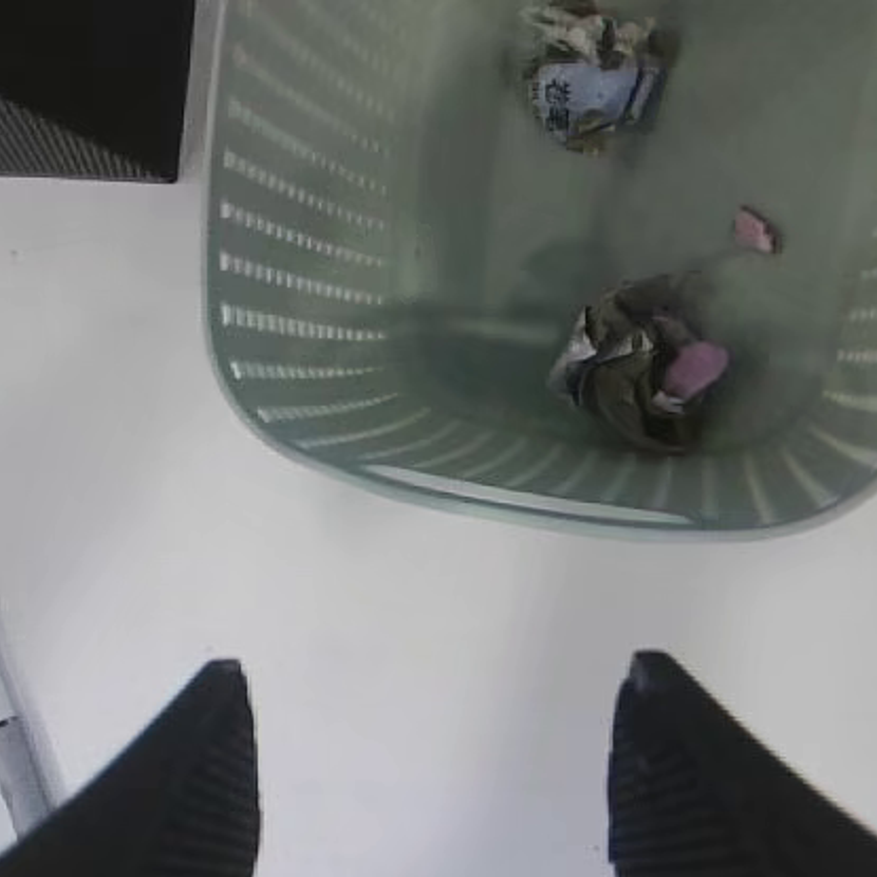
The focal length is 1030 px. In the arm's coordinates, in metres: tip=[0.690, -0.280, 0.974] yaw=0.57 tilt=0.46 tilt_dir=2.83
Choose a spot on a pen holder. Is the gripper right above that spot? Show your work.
Pen holder: pixel (5, 85)
Going straight down, the gripper lands at: (601, 509)
Error right in the image ≈ -0.135 m
Error up in the image ≈ 0.107 m
Image right, in the arm's axes = (cos(yaw), sin(yaw)) = (cos(0.57), sin(0.57)) = (0.842, 0.540)
Image up, in the arm's axes = (-sin(yaw), cos(yaw)) = (-0.540, 0.842)
Move = error right × image right + error up × image up = -0.135 × (0.842, 0.540) + 0.107 × (-0.540, 0.842) = (-0.171, 0.017) m
Target = tip + move = (0.690, -0.280) + (-0.171, 0.017) = (0.519, -0.263) m
Distance to move = √((-0.171)² + 0.017²) = 0.172 m
Lined up (within 0.02 m)? 0.172 ≥ 0.02, so no
